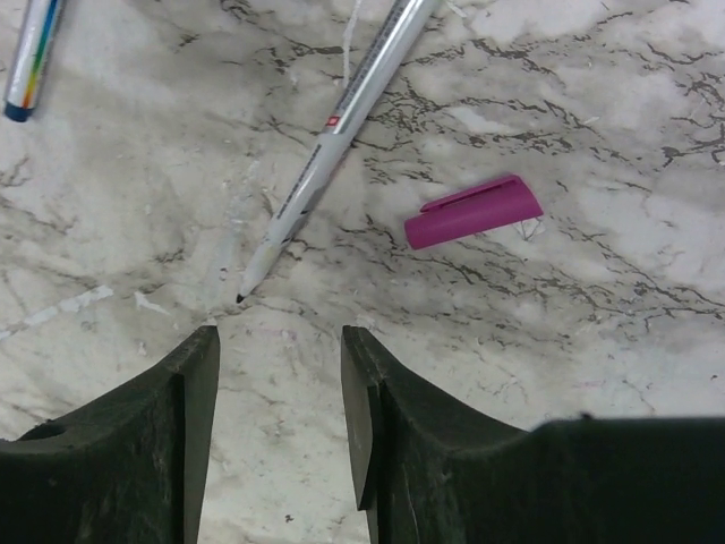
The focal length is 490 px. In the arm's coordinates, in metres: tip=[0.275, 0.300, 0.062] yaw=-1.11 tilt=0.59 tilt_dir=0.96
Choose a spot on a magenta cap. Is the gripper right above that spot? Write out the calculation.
Magenta cap: pixel (492, 204)
Spot straight below the gripper: (322, 281)
Offset right in the image ≈ 0.057 m
Offset up in the image ≈ 0.036 m
Image right, in the arm's axes = (cos(yaw), sin(yaw)) = (cos(-1.11), sin(-1.11)) = (0.445, -0.896)
Image up, in the arm's axes = (-sin(yaw), cos(yaw)) = (0.896, 0.445)
Move = offset right * image right + offset up * image up = 0.057 * (0.445, -0.896) + 0.036 * (0.896, 0.445) = (0.058, -0.035) m
New position = tip + move = (0.275, 0.300) + (0.058, -0.035) = (0.333, 0.265) m
Length of the move = sqrt(0.058^2 + (-0.035)^2) = 0.068 m
Lined up (within 0.02 m)? 0.068 >= 0.02, so no
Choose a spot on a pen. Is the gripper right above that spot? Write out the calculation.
Pen: pixel (358, 107)
Spot straight below the gripper: (322, 281)
Offset right in the image ≈ 0.014 m
Offset up in the image ≈ 0.064 m
Image right, in the arm's axes = (cos(yaw), sin(yaw)) = (cos(-1.11), sin(-1.11)) = (0.445, -0.896)
Image up, in the arm's axes = (-sin(yaw), cos(yaw)) = (0.896, 0.445)
Move = offset right * image right + offset up * image up = 0.014 * (0.445, -0.896) + 0.064 * (0.896, 0.445) = (0.064, 0.016) m
New position = tip + move = (0.275, 0.300) + (0.064, 0.016) = (0.339, 0.316) m
Length of the move = sqrt(0.064^2 + 0.016^2) = 0.066 m
Lined up (within 0.02 m)? 0.066 >= 0.02, so no
